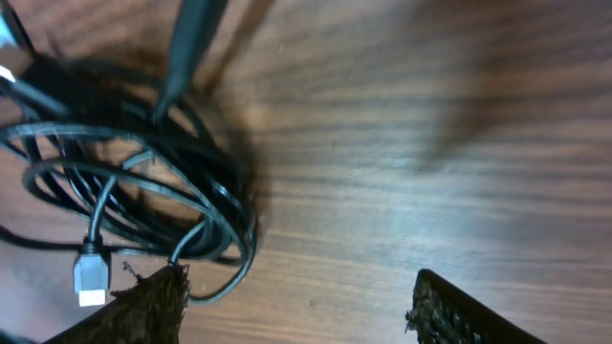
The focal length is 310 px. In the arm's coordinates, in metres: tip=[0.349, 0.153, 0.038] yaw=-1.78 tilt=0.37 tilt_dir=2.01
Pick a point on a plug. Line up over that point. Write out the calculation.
Plug: at (92, 264)
Where the gripper would land: (335, 191)
Gap right in the picture ≈ -0.118 m
Gap up in the picture ≈ -0.051 m
Picture right, in the arm's axes = (cos(yaw), sin(yaw)) = (cos(-1.78), sin(-1.78)) = (-0.208, -0.978)
Picture up, in the arm's axes = (-sin(yaw), cos(yaw)) = (0.978, -0.208)
Move = gap right · picture right + gap up · picture up = -0.118 · (-0.208, -0.978) + (-0.051) · (0.978, -0.208) = (-0.025, 0.126) m
New position = tip + move = (0.349, 0.153) + (-0.025, 0.126) = (0.324, 0.279) m
Length of the move = √((-0.025)² + 0.126²) = 0.128 m
Lined up before moving (within 0.02 m)? 0.128 ≥ 0.02, so no
